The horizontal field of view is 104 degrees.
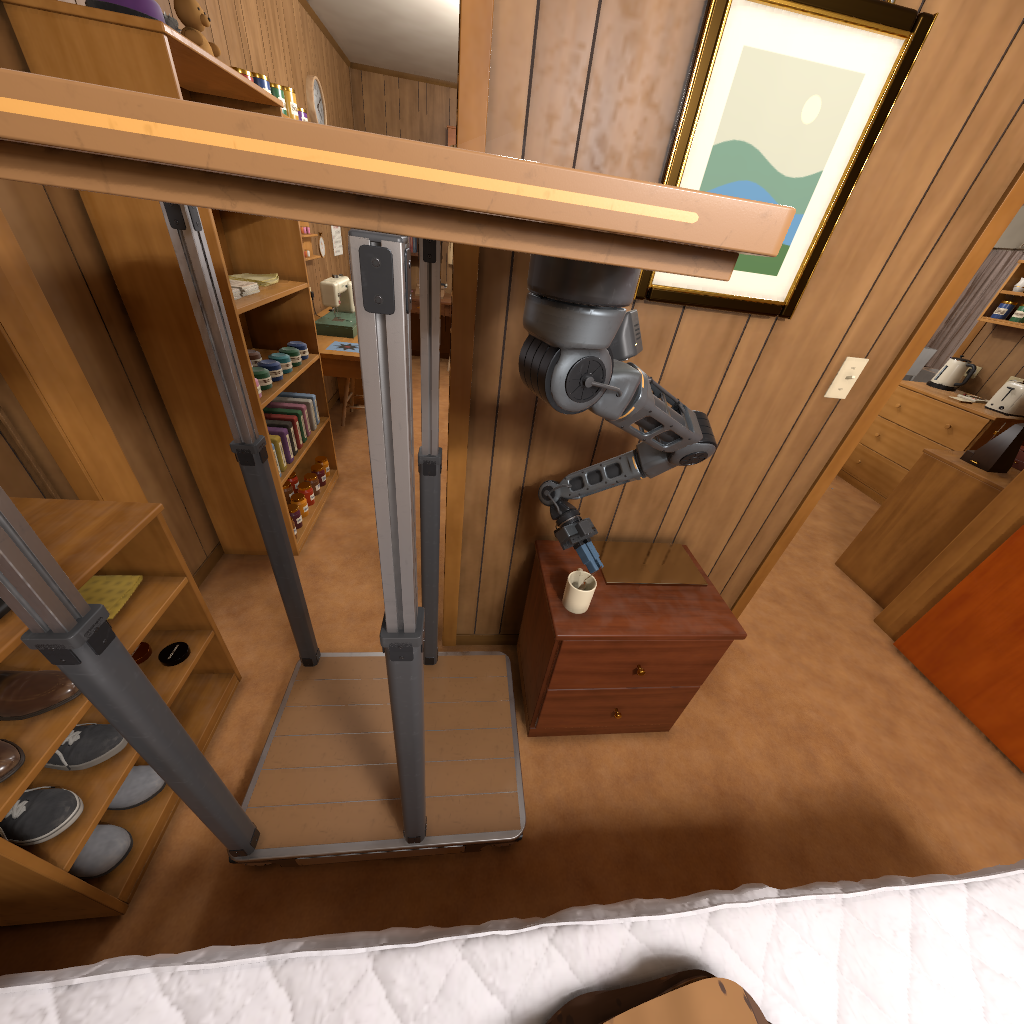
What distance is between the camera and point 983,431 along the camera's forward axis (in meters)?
2.602

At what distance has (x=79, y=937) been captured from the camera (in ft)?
3.007

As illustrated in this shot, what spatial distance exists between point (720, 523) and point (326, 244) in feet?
11.863

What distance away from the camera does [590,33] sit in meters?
0.694

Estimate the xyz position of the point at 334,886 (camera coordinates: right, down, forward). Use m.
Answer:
(-0.466, 0.983, 1.035)

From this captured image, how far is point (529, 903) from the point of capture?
105.3 centimetres

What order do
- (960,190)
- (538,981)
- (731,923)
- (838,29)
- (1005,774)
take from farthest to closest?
1. (1005,774)
2. (960,190)
3. (838,29)
4. (731,923)
5. (538,981)

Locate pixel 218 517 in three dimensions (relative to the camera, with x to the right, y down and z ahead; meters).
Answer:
(-1.343, 0.025, 1.805)

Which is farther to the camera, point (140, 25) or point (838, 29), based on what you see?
point (140, 25)

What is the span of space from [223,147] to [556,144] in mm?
785

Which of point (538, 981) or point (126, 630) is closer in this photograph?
point (538, 981)

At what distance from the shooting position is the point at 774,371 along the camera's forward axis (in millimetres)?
1092

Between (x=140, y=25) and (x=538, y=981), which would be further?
(x=140, y=25)

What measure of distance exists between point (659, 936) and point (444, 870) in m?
0.746

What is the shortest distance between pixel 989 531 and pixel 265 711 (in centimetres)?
293.5

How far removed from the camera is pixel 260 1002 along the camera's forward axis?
0.487 meters

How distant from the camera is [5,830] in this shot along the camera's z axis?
798 millimetres

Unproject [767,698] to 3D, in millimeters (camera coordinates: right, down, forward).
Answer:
(1063, 776, 1641)

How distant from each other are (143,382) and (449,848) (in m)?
1.810

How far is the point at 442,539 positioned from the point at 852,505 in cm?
324.5

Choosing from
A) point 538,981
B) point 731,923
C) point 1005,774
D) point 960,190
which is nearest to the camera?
point 538,981

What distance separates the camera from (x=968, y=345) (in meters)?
3.063

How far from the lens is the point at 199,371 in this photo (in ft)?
4.711
